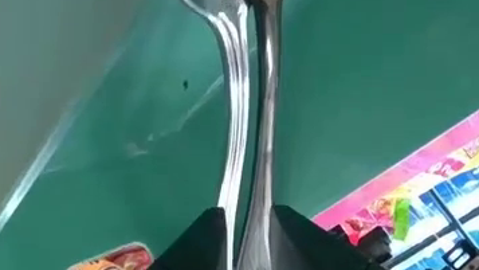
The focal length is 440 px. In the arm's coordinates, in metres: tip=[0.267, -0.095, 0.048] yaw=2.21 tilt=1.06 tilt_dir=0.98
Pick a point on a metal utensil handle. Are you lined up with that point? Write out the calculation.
Metal utensil handle: pixel (243, 106)
Spot straight below the gripper: (224, 178)
Error right in the picture ≈ 0.011 m
Error up in the picture ≈ 0.016 m
Picture right, in the arm's axes = (cos(yaw), sin(yaw)) = (cos(2.21), sin(2.21)) = (-0.597, 0.803)
Picture up, in the arm's axes = (-sin(yaw), cos(yaw)) = (-0.803, -0.597)
Move = error right × picture right + error up × picture up = 0.011 × (-0.597, 0.803) + 0.016 × (-0.803, -0.597) = (-0.019, -0.001) m
Target = tip + move = (0.267, -0.095) + (-0.019, -0.001) = (0.248, -0.096) m
Length of the move = √((-0.019)² + (-0.001)²) = 0.019 m
Lined up (within 0.02 m)? 0.019 < 0.02, so yes
